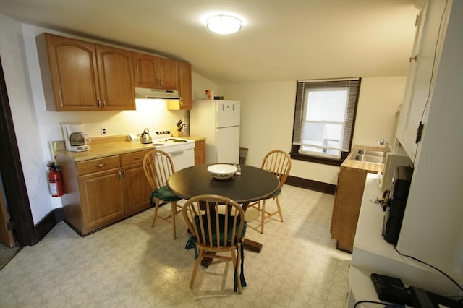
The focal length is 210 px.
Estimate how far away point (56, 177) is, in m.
2.410
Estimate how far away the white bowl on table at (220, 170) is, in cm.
207.6
